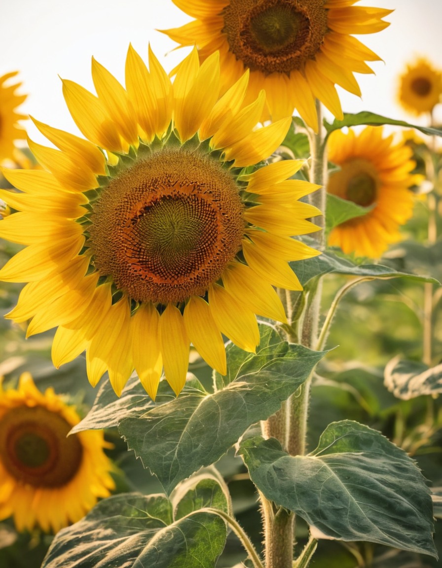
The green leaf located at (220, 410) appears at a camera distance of 73.6 centimetres.
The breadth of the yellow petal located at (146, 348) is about 2.2 centimetres.
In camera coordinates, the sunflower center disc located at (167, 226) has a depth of 79.1 centimetres.
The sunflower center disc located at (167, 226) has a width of 11.5 centimetres.
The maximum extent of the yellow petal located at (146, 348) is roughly 7.6 centimetres.
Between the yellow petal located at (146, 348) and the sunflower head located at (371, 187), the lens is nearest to the yellow petal.
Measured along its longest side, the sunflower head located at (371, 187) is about 19.5 centimetres.
